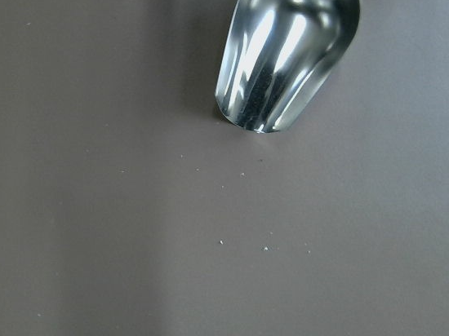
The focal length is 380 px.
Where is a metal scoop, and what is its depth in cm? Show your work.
Position in the image: (286, 42)
Edge pixels: (231, 21), (345, 50)
Span in the image = √((345 − 231)² + (50 − 21)²) = 118 px
Actual span ≈ 9.4 cm
Depth = focal length × actual span ÷ span in the image = 380 × 9.4 ÷ 118 = 30.3 cm
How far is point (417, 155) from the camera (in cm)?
33.6
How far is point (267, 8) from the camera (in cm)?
30.9
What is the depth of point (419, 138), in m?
0.337
